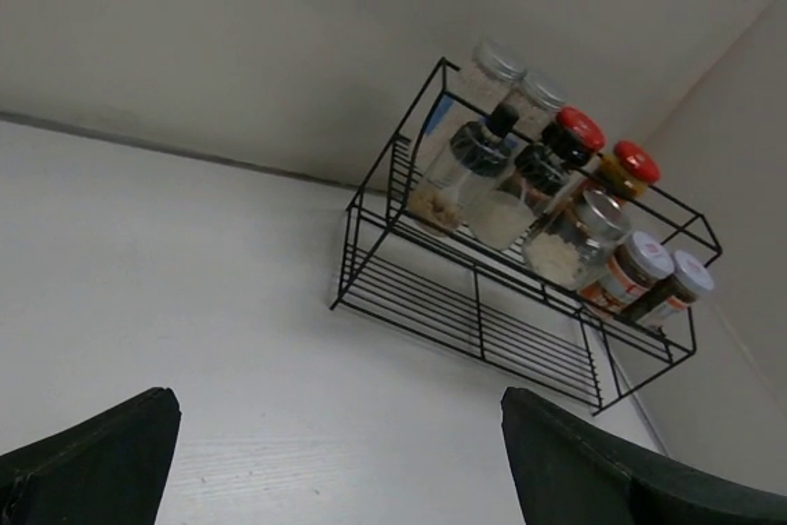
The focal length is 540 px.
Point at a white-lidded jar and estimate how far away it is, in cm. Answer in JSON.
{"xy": [639, 263], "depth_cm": 59.1}
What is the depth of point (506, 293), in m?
0.84
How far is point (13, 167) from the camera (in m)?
0.54
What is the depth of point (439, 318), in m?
0.73
